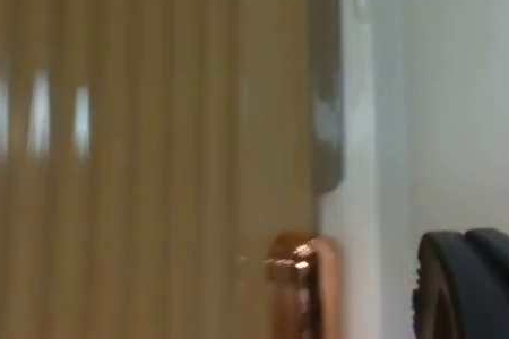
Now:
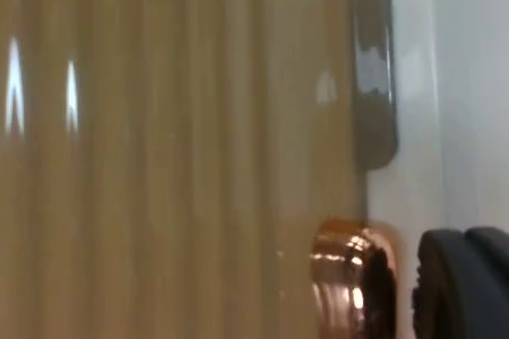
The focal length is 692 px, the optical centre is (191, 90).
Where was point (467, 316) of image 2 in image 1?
on the gripper
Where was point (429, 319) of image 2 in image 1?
on the gripper
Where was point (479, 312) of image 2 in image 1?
on the gripper
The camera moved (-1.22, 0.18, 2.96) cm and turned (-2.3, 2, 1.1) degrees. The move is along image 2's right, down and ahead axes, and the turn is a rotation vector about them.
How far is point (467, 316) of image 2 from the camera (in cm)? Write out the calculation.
In image 1: it moves with the camera, so can't triangulate
Estimated depth ≈ 8.9 cm
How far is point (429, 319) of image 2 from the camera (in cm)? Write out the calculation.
In image 1: it moves with the camera, so can't triangulate
Estimated depth ≈ 11.3 cm
